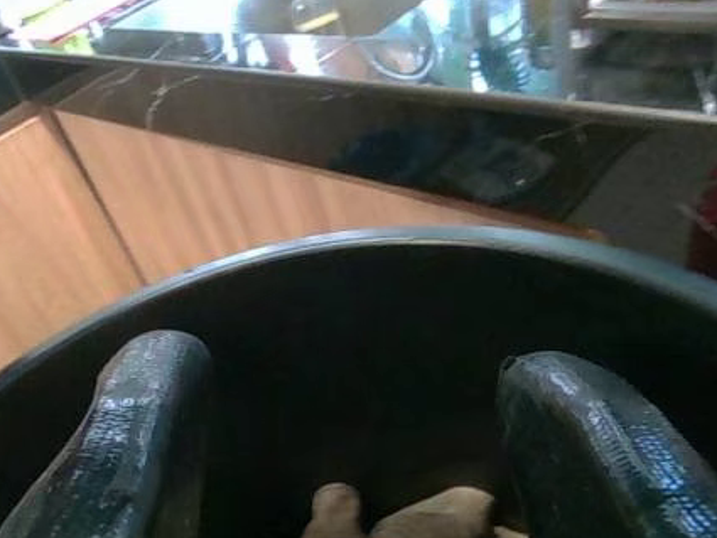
Length of the straight line joining point <684, 100> and point <32, 500>, in cm? -> 41
distance from camera to point <684, 100>, in cm? -> 40
What depth does the camera see point <32, 500> at, in cm? -> 6
Quick check: how far is point <711, 127> from point <215, 198>, in cm? -> 64
In terms of distance to the camera, which is greater: point <711, 127> or point <262, 307>? -> point <711, 127>
How far does the camera sit from point <56, 289>, in cm? -> 123
Point <130, 2> is how far from the camera, in cm? -> 106
